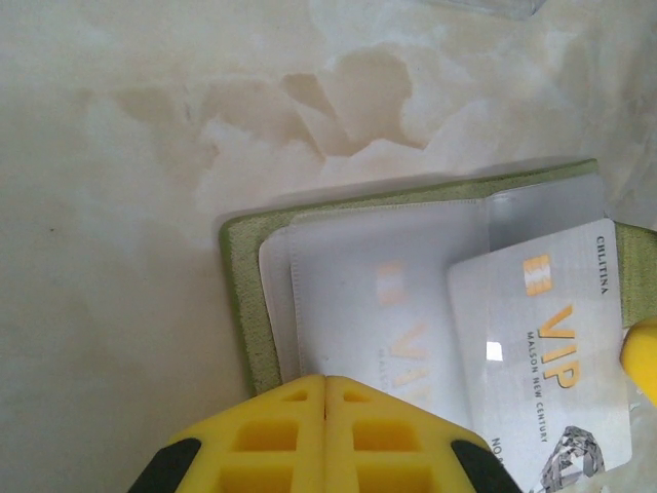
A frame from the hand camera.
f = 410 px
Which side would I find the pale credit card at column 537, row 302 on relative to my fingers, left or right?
Right.
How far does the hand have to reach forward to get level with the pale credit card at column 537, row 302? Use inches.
1.2 in.
